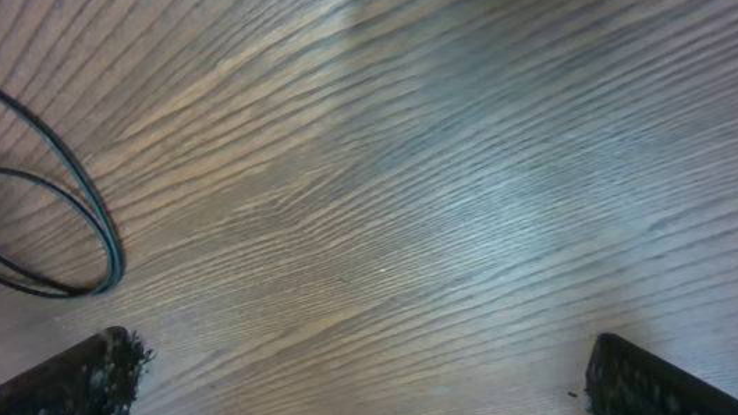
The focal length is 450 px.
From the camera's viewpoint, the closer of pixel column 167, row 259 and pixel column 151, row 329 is pixel column 167, row 259.
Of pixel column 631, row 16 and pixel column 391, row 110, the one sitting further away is pixel column 391, row 110.
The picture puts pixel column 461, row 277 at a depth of 26 centimeters.
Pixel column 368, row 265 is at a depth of 27 centimeters.
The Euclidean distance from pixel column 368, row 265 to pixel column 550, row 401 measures 16 centimeters.
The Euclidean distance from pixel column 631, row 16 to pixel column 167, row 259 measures 29 centimeters.
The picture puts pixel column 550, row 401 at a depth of 31 centimeters.
